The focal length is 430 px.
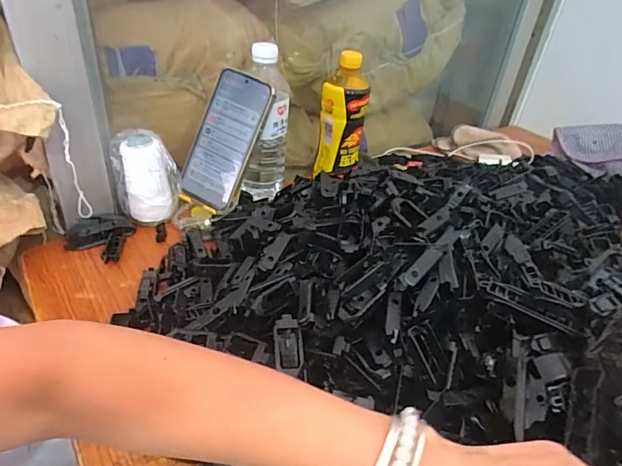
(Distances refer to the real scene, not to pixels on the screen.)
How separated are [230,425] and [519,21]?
1.010 metres

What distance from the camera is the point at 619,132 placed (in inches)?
28.57

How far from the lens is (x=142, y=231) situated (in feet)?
1.795

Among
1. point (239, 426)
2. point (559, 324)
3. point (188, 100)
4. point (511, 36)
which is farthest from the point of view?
point (511, 36)

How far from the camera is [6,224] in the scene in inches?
18.40

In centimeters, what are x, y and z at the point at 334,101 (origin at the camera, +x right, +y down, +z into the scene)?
(3.3, -18.8, 61.9)

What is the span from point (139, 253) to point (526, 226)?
43.4cm

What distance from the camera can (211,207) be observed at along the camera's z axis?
53.9 centimetres

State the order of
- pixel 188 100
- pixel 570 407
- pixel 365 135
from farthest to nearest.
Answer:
pixel 365 135
pixel 188 100
pixel 570 407

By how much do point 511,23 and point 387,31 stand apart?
13.20 inches

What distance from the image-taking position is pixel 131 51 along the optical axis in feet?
1.696

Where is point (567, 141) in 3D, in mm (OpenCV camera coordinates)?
(468, -168, 790)

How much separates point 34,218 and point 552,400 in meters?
0.513

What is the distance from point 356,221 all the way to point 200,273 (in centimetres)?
18.0

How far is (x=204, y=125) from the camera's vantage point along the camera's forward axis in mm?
540

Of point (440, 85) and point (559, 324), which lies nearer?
point (559, 324)

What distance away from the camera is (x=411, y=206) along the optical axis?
42.4 cm

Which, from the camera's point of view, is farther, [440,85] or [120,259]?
[440,85]

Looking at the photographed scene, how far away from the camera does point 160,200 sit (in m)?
0.542

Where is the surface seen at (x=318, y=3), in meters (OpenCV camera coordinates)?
(0.011, -0.353, 0.665)

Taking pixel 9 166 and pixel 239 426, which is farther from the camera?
pixel 9 166

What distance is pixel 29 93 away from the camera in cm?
41.4

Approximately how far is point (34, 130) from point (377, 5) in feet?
1.913
